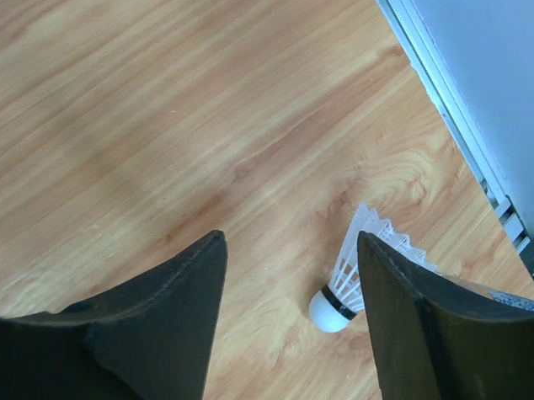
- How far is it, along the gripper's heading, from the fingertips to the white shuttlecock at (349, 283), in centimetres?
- 1.5 centimetres.
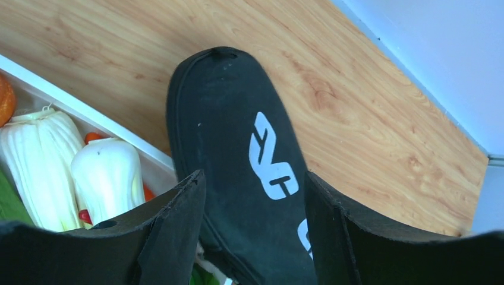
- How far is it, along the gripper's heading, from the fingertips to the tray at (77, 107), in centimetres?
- 6.9 centimetres.
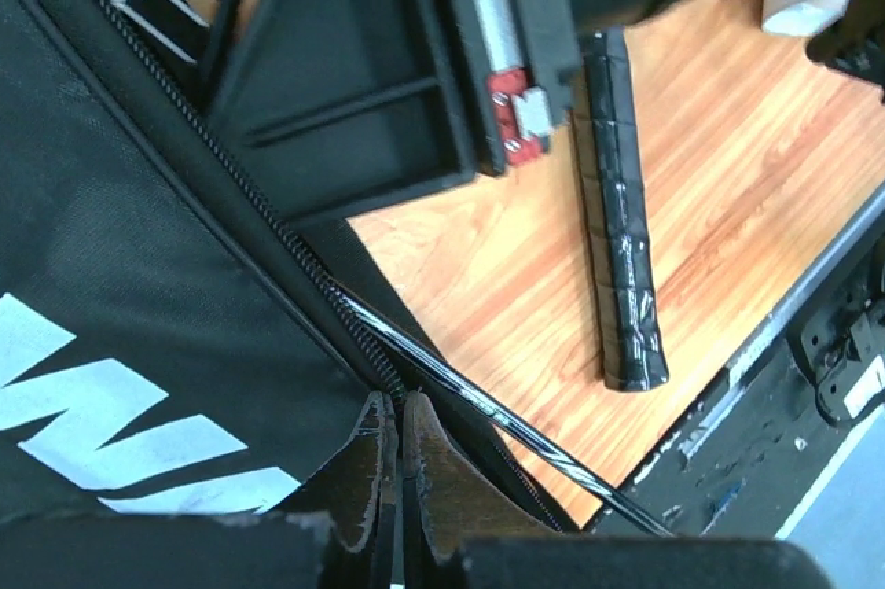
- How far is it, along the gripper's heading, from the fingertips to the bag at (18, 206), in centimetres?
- 5.2 centimetres.
